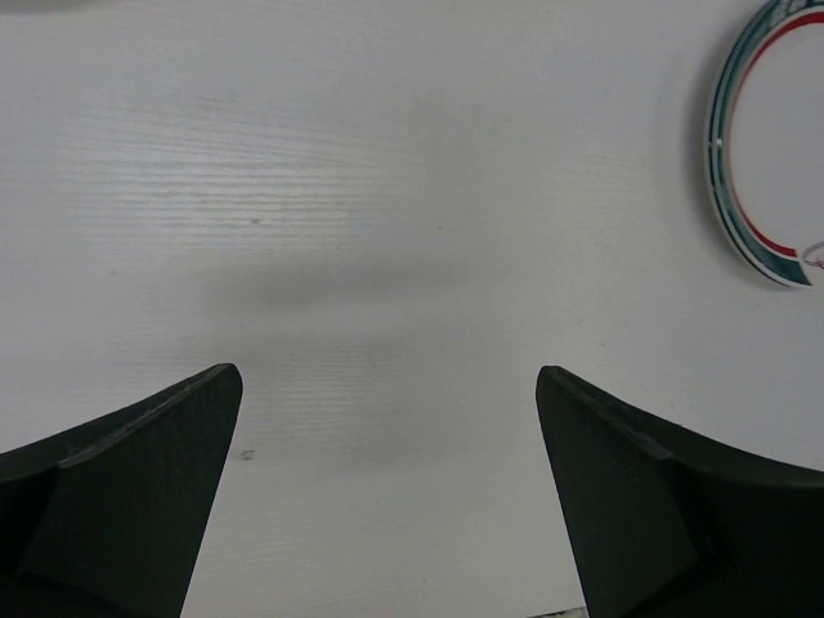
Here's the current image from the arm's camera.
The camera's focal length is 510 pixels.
How far does the arm still need to advance before the fingertips are even with the plate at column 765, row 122? Give it in centimetres. Reply in plain English.
Answer: The axial distance from the jaws to the plate is 22.9 centimeters.
How far left or right of the fingertips is the plate? Give it in centimetres. Reply in plain English.
Answer: With respect to the gripper tips, the lateral displacement of the plate is 24.2 centimeters to the right.
